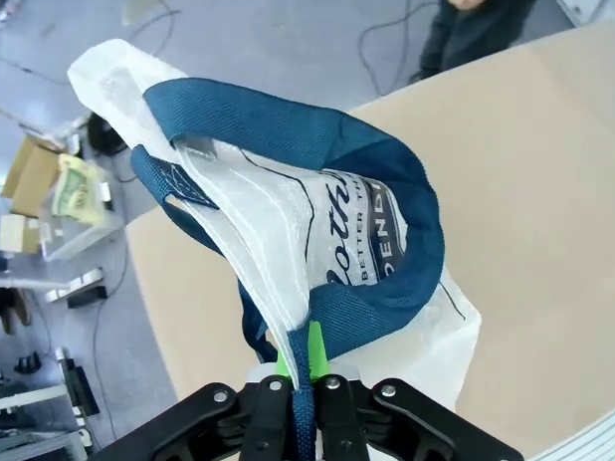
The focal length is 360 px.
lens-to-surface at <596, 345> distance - 38.3 centimetres
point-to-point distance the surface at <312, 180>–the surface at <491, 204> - 37.7 centimetres
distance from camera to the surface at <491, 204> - 45.3 centimetres
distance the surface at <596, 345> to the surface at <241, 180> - 54.2 centimetres
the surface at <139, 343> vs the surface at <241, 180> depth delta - 146.6 centimetres
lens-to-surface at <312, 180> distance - 17.1 centimetres
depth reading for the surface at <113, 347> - 164.0 centimetres
